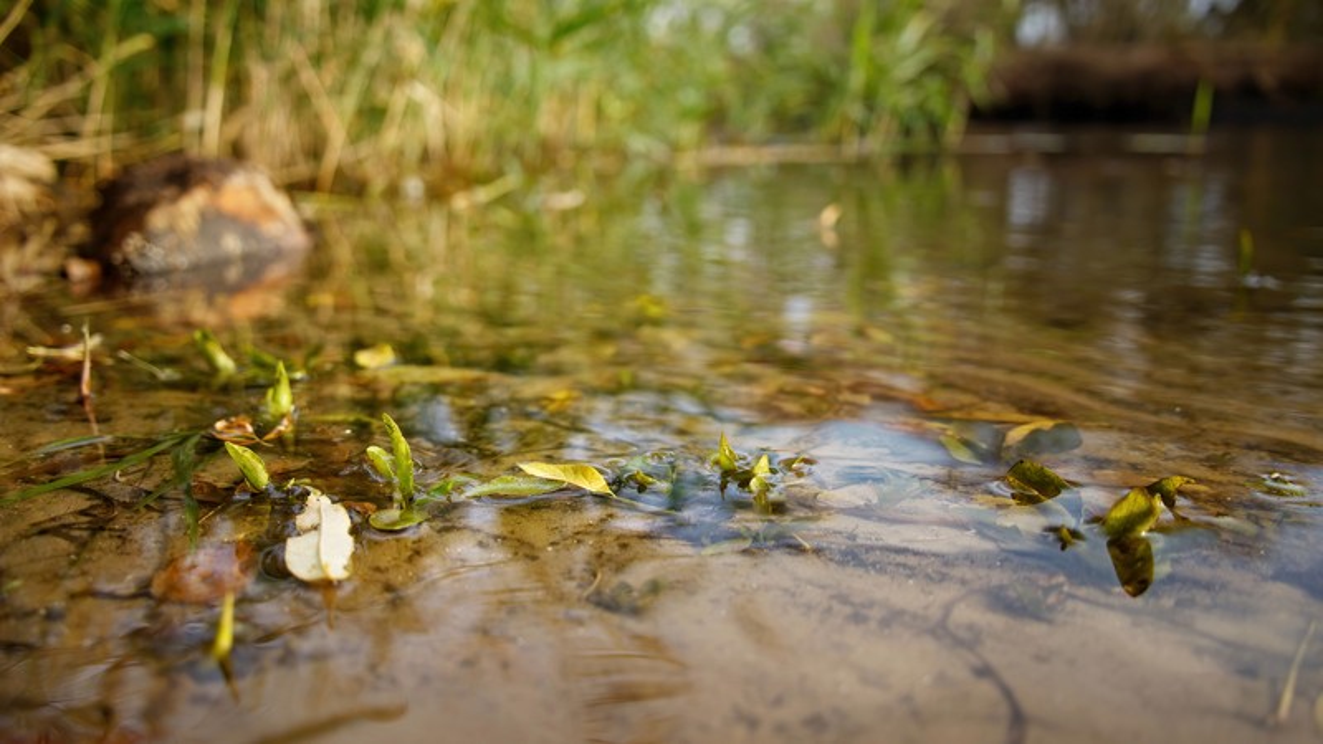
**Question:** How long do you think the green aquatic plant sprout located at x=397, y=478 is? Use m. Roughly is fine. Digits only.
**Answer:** 0.05

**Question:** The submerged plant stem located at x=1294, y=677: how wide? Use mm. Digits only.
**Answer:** 4

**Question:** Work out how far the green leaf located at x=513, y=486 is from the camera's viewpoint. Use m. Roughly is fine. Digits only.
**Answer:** 0.56

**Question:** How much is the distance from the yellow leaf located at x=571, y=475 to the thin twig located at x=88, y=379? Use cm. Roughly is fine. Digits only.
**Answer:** 35

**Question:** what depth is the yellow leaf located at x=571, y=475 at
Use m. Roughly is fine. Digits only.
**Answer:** 0.56

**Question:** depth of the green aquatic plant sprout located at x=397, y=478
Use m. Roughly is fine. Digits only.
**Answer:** 0.56

